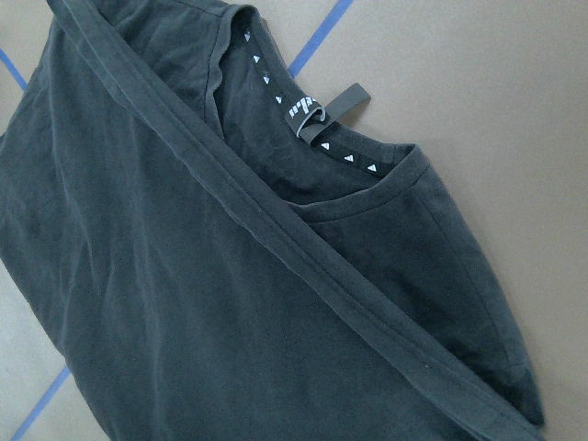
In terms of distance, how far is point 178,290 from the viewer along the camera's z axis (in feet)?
1.176

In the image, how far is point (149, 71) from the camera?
1.201ft

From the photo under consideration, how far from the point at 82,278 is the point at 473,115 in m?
0.371

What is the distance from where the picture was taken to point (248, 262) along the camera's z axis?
0.330 metres

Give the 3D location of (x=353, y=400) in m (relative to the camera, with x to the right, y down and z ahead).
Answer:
(0.040, 0.126, 0.296)

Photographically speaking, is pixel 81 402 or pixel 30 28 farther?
pixel 30 28

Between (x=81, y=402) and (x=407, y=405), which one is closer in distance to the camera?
(x=407, y=405)

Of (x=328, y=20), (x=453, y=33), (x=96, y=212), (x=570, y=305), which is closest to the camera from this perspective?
(x=570, y=305)

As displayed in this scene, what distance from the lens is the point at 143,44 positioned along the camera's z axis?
377mm

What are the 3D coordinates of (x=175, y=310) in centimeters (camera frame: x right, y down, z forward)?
(-10.2, 7.8, 36.1)

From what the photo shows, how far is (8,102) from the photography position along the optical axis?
1.578 ft

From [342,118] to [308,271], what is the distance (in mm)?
114

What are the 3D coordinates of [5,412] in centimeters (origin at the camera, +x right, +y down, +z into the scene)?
(-33.3, 22.1, 48.3)

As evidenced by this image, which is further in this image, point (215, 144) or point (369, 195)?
point (215, 144)

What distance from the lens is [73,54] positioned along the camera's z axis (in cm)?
41.7

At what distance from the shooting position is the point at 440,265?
274 mm

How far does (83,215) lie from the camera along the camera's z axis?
40.6 centimetres

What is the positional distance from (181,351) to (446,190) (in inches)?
9.79

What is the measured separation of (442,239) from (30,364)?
45.4 cm

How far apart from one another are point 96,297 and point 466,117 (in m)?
0.355

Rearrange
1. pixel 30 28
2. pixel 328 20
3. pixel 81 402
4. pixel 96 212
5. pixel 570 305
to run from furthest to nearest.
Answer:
1. pixel 30 28
2. pixel 81 402
3. pixel 96 212
4. pixel 328 20
5. pixel 570 305

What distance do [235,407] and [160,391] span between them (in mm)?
77

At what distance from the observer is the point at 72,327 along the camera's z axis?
1.348 ft
